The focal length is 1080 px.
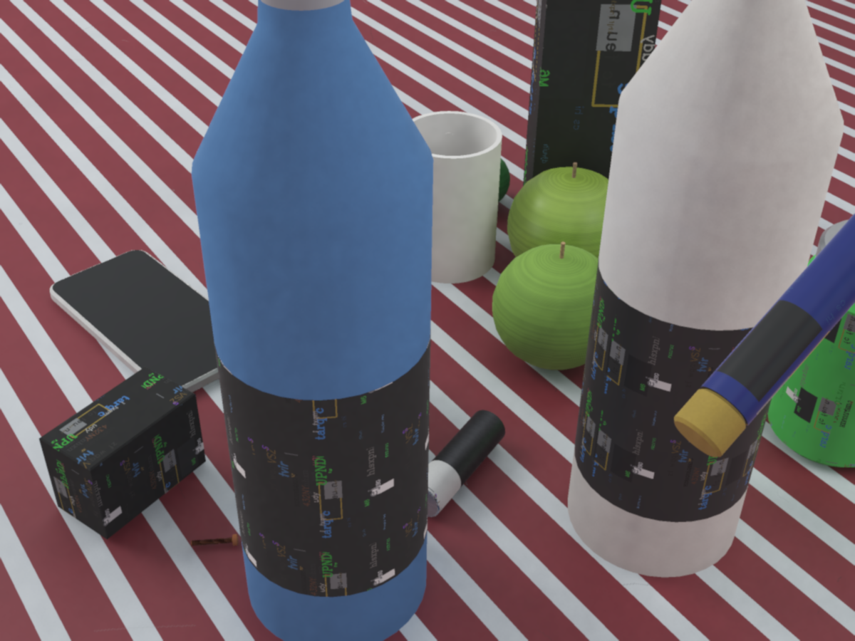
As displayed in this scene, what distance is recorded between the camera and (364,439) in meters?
0.425

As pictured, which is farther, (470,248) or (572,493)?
(470,248)

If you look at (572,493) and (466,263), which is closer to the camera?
(572,493)

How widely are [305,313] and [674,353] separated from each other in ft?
0.542

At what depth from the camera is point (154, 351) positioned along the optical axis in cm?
66.4

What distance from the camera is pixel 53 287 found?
716 millimetres

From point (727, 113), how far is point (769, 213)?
0.044m

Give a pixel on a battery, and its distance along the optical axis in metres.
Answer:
(462, 458), 0.576 metres

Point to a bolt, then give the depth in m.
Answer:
(214,541), 0.549 m

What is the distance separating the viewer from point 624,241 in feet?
1.467

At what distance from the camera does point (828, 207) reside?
2.710ft

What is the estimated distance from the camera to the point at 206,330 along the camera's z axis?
0.681 metres

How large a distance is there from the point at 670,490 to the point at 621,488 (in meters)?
0.024

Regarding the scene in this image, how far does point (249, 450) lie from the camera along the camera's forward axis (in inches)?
17.27

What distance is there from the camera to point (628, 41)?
27.26 inches

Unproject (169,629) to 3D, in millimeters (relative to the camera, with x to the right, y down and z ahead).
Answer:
(-121, 146, 510)

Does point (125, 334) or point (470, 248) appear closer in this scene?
point (125, 334)

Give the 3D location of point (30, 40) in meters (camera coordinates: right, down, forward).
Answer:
(-0.390, -0.276, 1.064)

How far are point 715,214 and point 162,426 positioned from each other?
300mm
